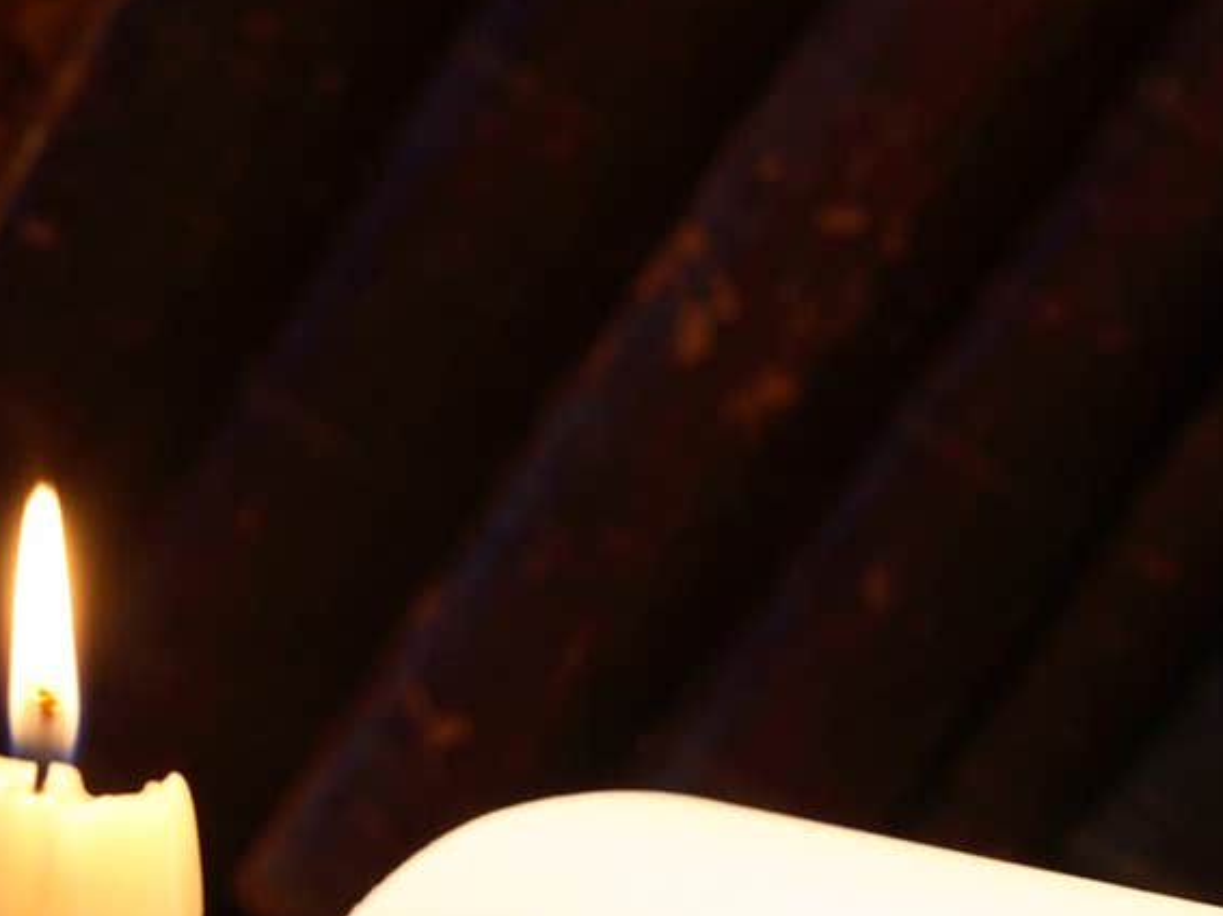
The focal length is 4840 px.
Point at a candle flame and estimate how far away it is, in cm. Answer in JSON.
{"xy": [42, 636], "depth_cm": 47.0}
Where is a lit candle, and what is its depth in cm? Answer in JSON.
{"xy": [42, 843], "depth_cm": 44.5}
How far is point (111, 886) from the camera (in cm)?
44.9
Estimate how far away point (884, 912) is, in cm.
45.8
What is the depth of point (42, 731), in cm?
46.2
